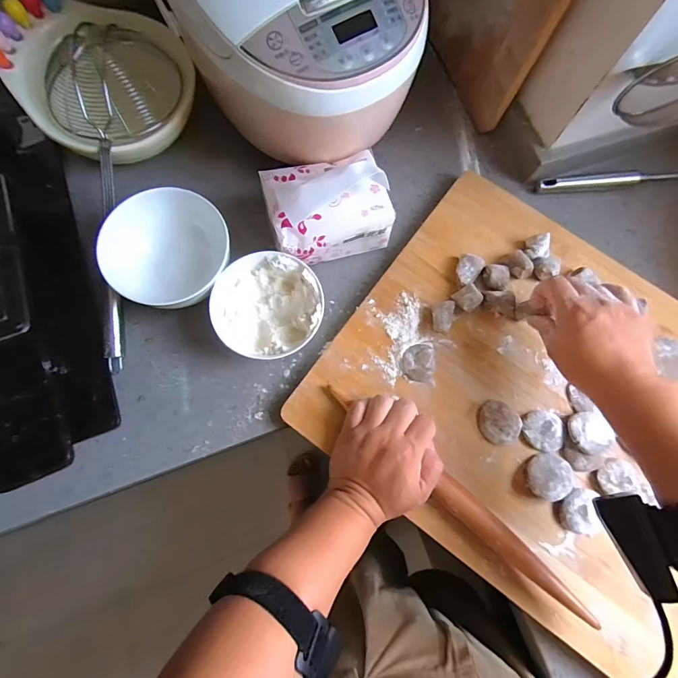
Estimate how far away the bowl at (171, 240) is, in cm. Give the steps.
Edges: (95, 248), (229, 248)
Real span ≈ 14.7 cm
Apparent span = 229 - 95 = 134 px
Focal length ≈ 380 px
Distance = focal length × real span / apparent span = 380 × 14.7 / 134 = 41.7 cm
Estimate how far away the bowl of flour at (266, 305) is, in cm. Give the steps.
Edges: (208, 306), (324, 306)
Real span ≈ 12.7 cm
Apparent span = 324 - 208 = 116 px
Distance = focal length × real span / apparent span = 380 × 12.7 / 116 = 41.6 cm
